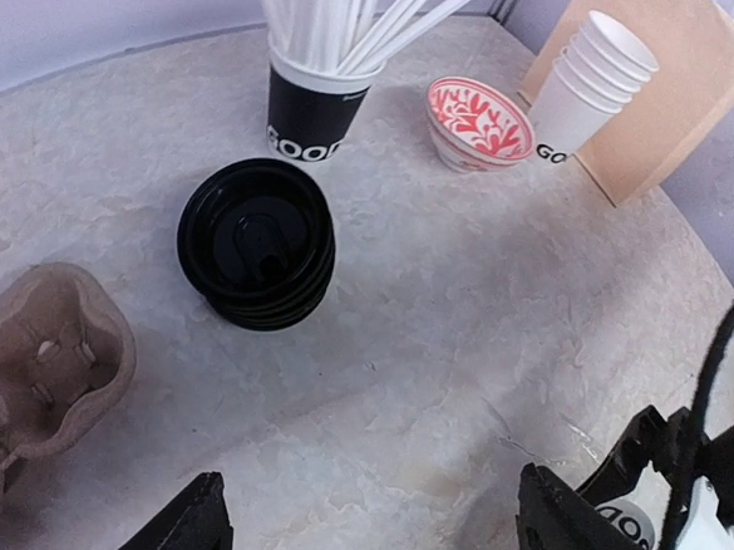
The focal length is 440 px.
How far is the surface at (x=114, y=515) from me, looking through this camera?
Roughly 20.4 cm
Let me check the distance from the surface at (x=425, y=448) to the cardboard cup carrier at (x=40, y=364).
Roughly 26.1 cm
I'd like the distance from the camera to the cardboard cup carrier at (x=40, y=364).
Roughly 22.8 cm
I need to know: is the surface at (x=551, y=215) nearer the camera than the surface at (x=93, y=127) is? Reply YES or NO.
NO
Need depth of the surface at (x=341, y=98) from the camera.
Roughly 29.9 cm
What's the z-distance of the surface at (x=425, y=448) from the camera?
Roughly 28.0 cm
What is the distance between the camera and the surface at (x=715, y=45)?
Roughly 30.3 cm
